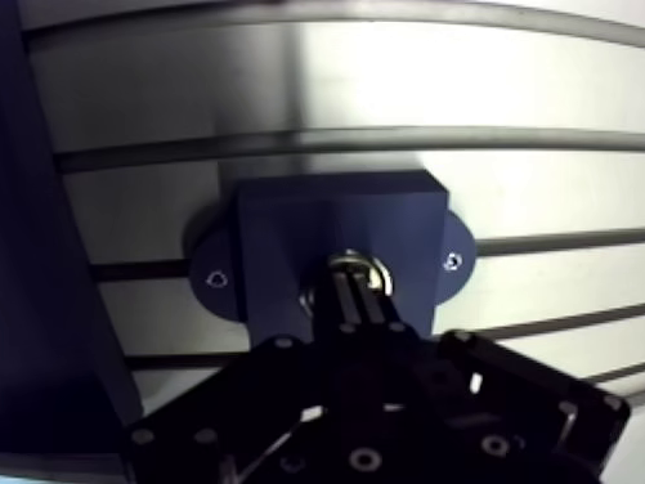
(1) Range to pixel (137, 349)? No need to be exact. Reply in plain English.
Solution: Its depth is about 21 centimeters.
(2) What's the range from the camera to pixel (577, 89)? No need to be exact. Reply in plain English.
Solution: 19 centimeters from the camera.
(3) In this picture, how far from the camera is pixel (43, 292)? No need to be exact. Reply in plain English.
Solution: 19 centimeters.
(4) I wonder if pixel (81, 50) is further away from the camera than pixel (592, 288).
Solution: nope
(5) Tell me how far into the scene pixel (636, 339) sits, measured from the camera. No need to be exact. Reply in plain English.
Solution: 26 centimeters or so.
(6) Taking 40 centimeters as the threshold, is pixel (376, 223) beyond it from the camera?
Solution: nope
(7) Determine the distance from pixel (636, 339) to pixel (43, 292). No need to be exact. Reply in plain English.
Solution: approx 33 centimeters
